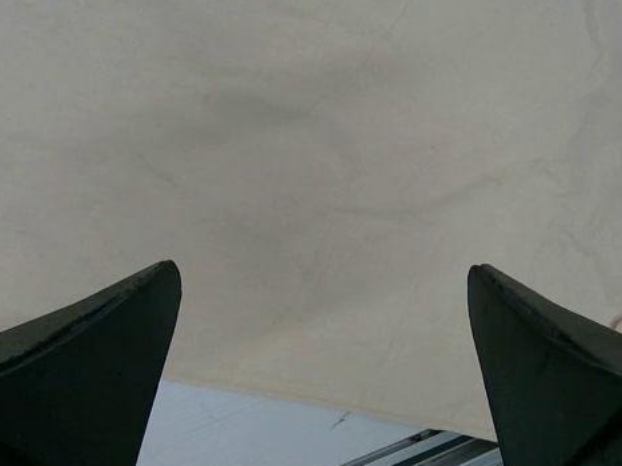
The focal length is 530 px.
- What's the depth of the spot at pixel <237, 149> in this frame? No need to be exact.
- In this image, the depth of the spot at pixel <237, 149> is roughly 31 centimetres.
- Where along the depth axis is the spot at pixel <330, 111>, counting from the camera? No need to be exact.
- The distance from the camera to the spot at pixel <330, 111> is 32 centimetres.
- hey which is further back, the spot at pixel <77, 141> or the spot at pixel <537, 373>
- Given the spot at pixel <77, 141> and the spot at pixel <537, 373>, the farther one from the lens is the spot at pixel <77, 141>.
